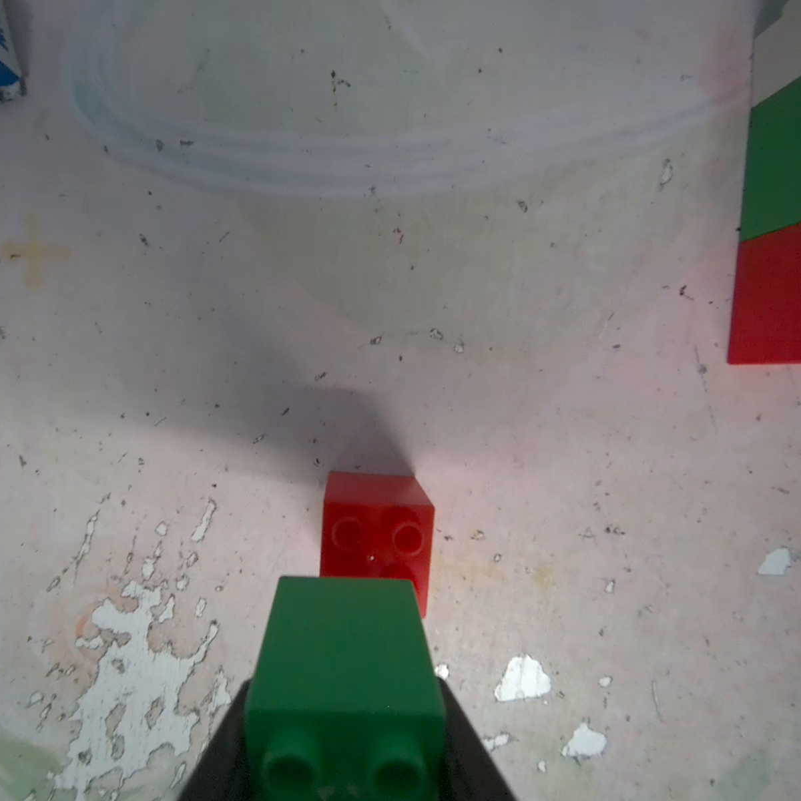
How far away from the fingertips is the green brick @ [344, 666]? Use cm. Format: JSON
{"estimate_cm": 2.3}
